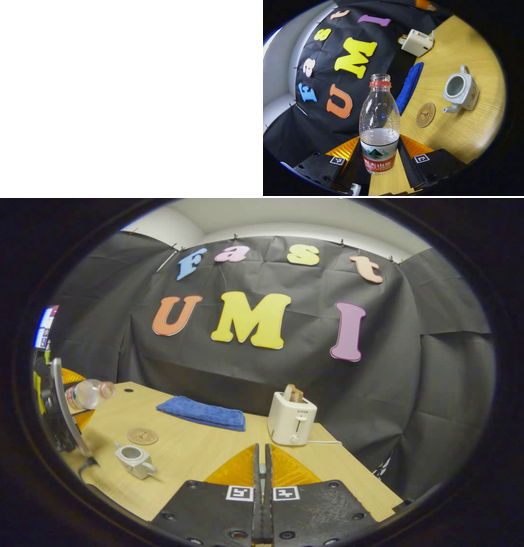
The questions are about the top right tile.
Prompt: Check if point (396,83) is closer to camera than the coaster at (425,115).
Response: no

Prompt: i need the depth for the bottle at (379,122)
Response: 9.2 cm

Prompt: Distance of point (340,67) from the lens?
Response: 55.3 cm

